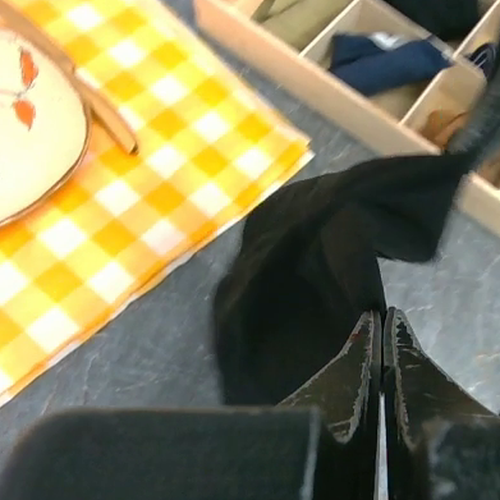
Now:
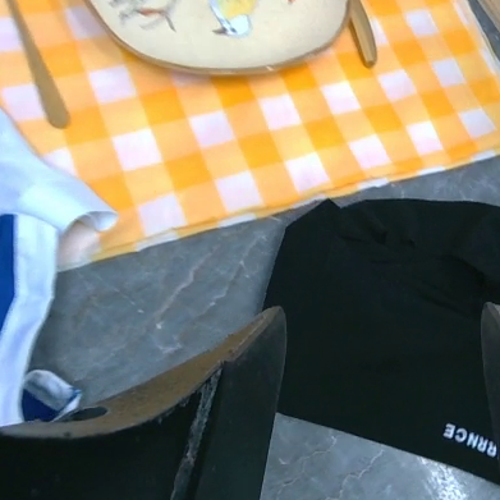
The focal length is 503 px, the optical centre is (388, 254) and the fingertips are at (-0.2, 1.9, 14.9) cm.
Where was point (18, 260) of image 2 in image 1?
out of view
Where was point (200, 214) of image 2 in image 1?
[23, 366]
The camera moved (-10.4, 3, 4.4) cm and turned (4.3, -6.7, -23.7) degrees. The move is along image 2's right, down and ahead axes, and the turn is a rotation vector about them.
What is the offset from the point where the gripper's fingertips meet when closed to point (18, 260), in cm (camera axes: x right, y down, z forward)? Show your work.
In image 1: out of view, so can't triangulate
Estimated depth ≈ 26.2 cm
Right of the camera ≈ -19.6 cm
Down from the camera ≈ 0.3 cm
From the fingertips = (right, down, depth) - fingertips = (-19.6, 0.3, 26.2) - (-0.2, 1.9, 14.9) = (-19.4, -1.6, 11.3) cm
Between the fingers? no
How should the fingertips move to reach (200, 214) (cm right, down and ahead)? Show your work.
In image 1: (23, 366)
Lens distortion: small
Without the rotation = (23, 366) rotated by (-4.3, 6.7, 23.7) degrees = (82, 260)
Disparity in x = 82 - 200 = -118 px
Pixels from centre = 82 - 388 = -306 px
Depth = (focal length · move right - pixels from centre · move ahead) / disparity = (503 · (-10.4) - (-306) · 4.4) / (-118) = (-5231.2 - (-1346.4)) / (-118) = -3884.8 / (-118) = 32.9 cm
Right of the camera = (x - centre x) · depth / focal length = (200 - 388) · 32.9 / 503 = -12.3 cm
Down from the camera = (y - centre y) · depth / focal length = (214 - 254) · 32.9 / 503 = -2.6 cm
From the fingertips = (right, down, depth) - fingertips = (-12.3, -2.6, 32.9) - (-0.2, 1.9, 14.9) = (-12.1, -4.5, 18.0) cm
Between the fingers? no
